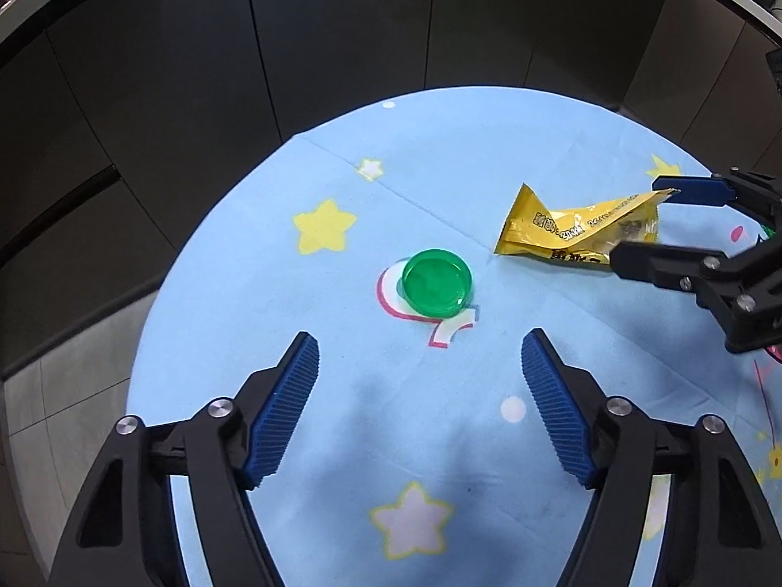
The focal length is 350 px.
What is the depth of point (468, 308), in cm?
18.5
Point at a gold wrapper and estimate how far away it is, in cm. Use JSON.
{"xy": [581, 233], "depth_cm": 19.5}
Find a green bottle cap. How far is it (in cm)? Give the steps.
Position in the image: (437, 277)
Edges: (401, 283), (471, 283)
Apparent size = 471 - 401 = 70 px
Physical size ≈ 3.8 cm
Depth = focal length * physical size / apparent size = 350 * 3.8 / 70 = 19.0 cm
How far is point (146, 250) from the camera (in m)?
0.64
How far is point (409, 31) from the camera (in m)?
0.61
